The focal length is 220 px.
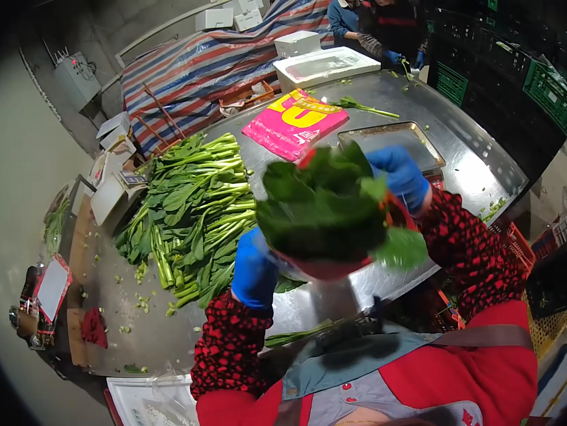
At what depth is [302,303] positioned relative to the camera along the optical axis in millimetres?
548

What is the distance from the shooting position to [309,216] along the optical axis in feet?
0.456

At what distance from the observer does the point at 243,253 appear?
254 mm

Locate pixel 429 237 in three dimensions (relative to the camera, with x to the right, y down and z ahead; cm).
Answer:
(17.9, 3.2, 22.4)

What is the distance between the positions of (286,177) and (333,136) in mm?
737

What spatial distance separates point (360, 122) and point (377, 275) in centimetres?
61.7

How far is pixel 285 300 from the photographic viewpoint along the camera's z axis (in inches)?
22.05

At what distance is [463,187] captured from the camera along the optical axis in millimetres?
569

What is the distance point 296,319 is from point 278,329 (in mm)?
55

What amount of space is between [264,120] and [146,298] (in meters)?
0.899

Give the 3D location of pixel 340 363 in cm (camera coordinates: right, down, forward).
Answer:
(7.3, 20.0, 23.1)

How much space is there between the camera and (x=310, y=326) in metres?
0.522

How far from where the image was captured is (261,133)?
2.961ft

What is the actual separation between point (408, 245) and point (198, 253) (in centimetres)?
57.6

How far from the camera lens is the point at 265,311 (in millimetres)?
280

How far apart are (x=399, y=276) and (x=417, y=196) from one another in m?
0.392

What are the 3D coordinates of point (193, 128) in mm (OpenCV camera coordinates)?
(-1013, -928, 2151)

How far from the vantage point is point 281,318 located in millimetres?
538
